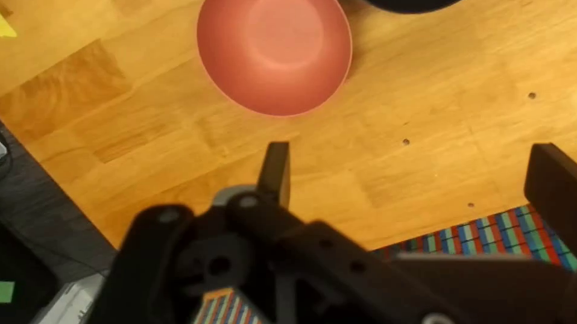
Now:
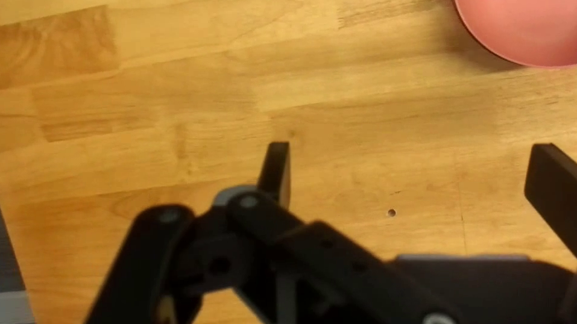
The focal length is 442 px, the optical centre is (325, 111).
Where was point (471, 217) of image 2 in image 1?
[479, 126]
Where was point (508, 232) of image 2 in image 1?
[516, 130]
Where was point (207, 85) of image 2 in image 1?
[210, 80]
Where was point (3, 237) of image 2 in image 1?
hidden
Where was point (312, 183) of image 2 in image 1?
[329, 136]
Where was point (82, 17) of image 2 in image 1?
[84, 55]
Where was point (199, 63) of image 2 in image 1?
[196, 64]
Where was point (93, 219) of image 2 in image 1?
hidden
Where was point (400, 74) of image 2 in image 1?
[375, 21]
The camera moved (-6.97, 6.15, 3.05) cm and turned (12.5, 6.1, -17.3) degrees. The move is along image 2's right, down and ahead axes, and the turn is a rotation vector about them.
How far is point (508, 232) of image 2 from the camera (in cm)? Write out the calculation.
Match in image 1: (516, 130)
Lens distortion: small
Without the rotation = (516, 130) rotated by (-12.5, -6.1, 17.3) degrees = (442, 275)
Shift in x = 442 - 508 = -66 px
Pixels from centre = 442 - 325 = 117 px
Depth = (focal length · move right - pixels from centre · move ahead) / shift = (442 · (-6.97) - 117 · 3.05) / (-66) = (-3080.74 - 356.85) / (-66) = -3437.59 / (-66) = 52.1 cm
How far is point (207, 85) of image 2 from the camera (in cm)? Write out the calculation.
Match in image 1: (210, 80)
Lens distortion: small
Without the rotation = (210, 80) rotated by (-12.5, -6.1, 17.3) degrees = (159, 135)
Shift in y = 135 - 85 = 50 px
Pixels from centre = 135 - 111 = 24 px
Depth = (focal length · move down - pixels from centre · move ahead) / shift = (442 · 6.15 - 24 · 3.05) / 50 = (2718.3 - 73.2) / 50 = 2645.1 / 50 = 52.9 cm
